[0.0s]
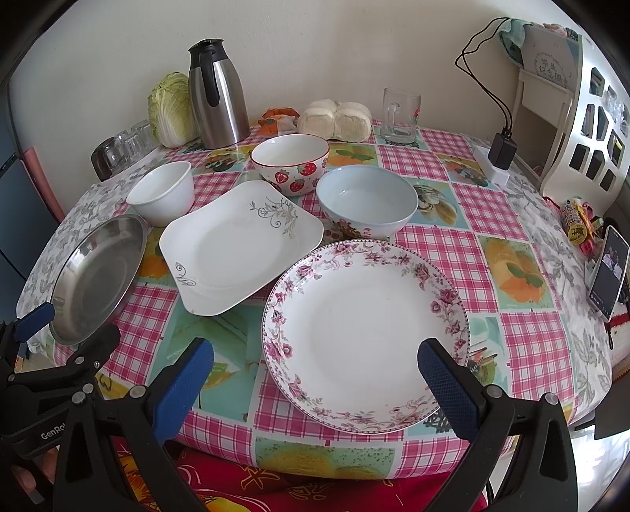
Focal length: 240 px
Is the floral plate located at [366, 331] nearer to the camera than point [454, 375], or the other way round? point [454, 375]
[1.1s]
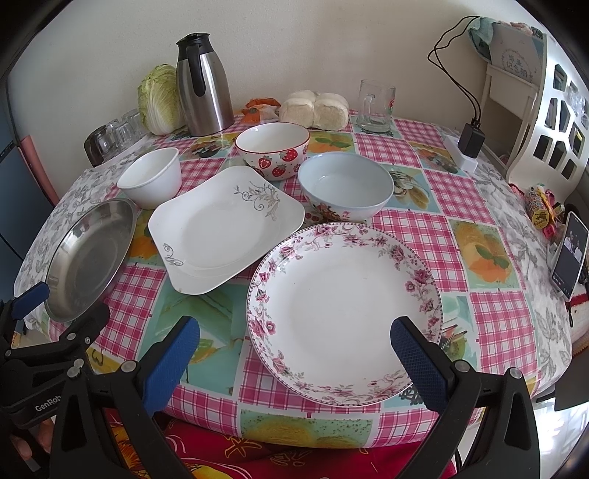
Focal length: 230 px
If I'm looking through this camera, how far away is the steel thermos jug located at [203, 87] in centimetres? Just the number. 35
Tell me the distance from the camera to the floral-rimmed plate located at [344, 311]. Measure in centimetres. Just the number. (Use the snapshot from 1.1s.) 21
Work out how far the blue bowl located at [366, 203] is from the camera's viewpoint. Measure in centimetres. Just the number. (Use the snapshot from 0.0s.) 28
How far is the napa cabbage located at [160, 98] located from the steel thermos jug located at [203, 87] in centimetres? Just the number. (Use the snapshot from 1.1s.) 17
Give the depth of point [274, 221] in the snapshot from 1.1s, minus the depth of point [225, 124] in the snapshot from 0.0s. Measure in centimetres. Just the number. -18
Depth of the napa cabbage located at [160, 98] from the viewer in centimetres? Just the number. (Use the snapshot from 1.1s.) 40
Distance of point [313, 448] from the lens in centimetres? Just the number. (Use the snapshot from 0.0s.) 15
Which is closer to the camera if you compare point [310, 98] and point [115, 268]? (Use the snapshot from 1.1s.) point [115, 268]
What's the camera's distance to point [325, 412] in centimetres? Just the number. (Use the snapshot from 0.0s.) 16
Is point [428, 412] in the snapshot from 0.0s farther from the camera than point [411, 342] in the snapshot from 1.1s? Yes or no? yes
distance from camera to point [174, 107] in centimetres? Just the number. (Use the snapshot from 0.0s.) 41
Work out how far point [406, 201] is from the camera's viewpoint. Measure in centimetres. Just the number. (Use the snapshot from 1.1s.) 30
